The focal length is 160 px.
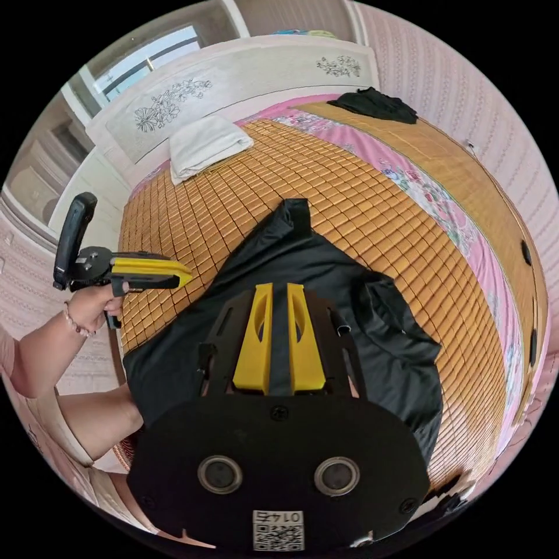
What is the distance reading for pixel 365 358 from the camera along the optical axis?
0.221 m

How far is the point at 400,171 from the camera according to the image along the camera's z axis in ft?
1.081

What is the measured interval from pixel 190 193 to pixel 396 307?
60.6 centimetres

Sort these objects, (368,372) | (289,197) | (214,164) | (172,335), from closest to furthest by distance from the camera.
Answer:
(368,372)
(172,335)
(289,197)
(214,164)

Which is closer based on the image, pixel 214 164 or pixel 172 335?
pixel 172 335

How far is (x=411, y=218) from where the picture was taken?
0.281 meters

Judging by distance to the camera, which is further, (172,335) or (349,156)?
(349,156)

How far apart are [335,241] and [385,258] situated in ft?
0.335

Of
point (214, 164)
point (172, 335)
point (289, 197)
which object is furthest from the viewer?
point (214, 164)

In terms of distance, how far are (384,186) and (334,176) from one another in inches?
5.17

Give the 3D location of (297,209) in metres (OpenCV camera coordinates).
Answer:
(0.034, -0.153, 0.304)

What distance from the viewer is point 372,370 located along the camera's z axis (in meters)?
0.213

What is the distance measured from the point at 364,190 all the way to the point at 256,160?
33.1cm

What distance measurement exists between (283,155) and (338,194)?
0.236 meters

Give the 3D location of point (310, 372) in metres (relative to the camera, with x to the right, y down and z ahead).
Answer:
(0.013, 0.036, 0.062)

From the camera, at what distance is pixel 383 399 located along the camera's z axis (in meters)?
0.194

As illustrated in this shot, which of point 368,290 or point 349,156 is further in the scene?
point 349,156

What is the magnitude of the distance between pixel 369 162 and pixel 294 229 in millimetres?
344

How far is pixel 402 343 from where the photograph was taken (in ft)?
0.677

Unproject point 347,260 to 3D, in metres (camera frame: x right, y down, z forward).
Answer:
(0.116, -0.045, 0.268)

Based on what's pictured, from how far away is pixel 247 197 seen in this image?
1.181 ft

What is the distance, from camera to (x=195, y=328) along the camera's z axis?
26.7cm

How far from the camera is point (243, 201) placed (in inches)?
14.10
